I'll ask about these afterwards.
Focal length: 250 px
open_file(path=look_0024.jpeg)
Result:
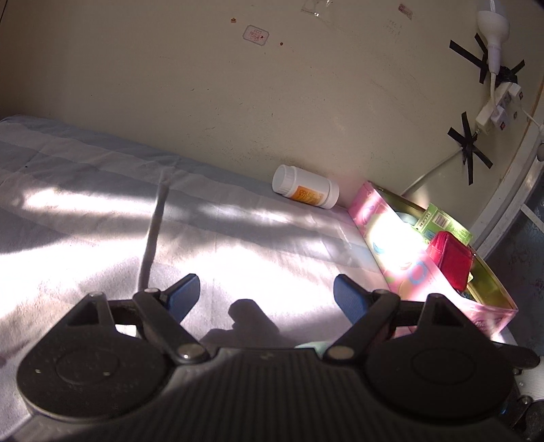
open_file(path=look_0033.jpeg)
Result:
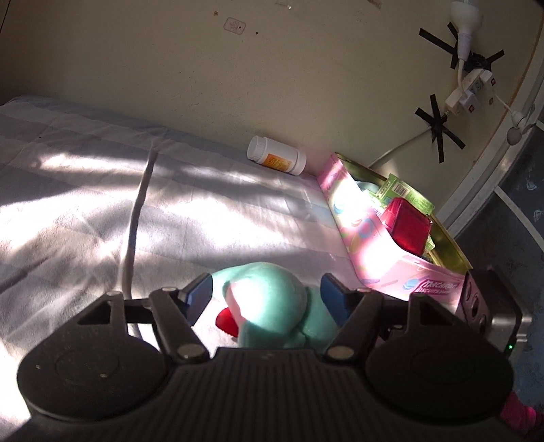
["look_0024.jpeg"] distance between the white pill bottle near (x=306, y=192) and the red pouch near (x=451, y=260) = 252 mm
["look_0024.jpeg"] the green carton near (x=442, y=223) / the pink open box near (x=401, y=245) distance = 135 mm
